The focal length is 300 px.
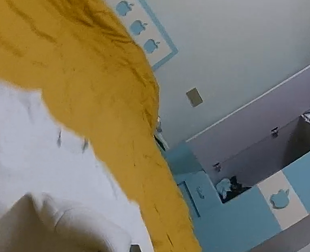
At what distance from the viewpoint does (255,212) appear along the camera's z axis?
6.645 feet

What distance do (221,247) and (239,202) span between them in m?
0.36

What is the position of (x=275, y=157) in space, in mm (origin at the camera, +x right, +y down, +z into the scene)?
(1134, 253, 2689)

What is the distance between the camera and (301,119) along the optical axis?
2467 mm

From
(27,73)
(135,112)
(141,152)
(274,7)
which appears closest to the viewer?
(27,73)

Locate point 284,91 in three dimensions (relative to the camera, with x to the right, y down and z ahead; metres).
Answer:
(1.024, -0.302, 2.271)

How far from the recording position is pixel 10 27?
0.73m

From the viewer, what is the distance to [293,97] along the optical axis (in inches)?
91.32

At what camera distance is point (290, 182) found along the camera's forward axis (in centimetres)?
201.8

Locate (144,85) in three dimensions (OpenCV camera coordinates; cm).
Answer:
(-6.7, -26.5, 198.5)

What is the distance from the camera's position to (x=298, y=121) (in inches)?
98.09

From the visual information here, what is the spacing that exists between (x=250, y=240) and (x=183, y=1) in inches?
69.54

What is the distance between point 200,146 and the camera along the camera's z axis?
7.832 feet

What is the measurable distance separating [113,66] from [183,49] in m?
0.82

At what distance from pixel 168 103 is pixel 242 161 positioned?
819 mm

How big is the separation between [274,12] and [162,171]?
1.85 metres

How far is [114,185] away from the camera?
2.287ft

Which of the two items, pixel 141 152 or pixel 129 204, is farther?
pixel 141 152

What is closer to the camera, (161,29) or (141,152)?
(141,152)

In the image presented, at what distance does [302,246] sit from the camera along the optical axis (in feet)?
7.15

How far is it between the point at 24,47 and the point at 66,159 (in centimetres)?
36.1

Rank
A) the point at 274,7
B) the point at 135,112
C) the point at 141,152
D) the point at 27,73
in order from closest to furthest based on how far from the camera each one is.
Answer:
the point at 27,73
the point at 141,152
the point at 135,112
the point at 274,7

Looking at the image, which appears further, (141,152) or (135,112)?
(135,112)
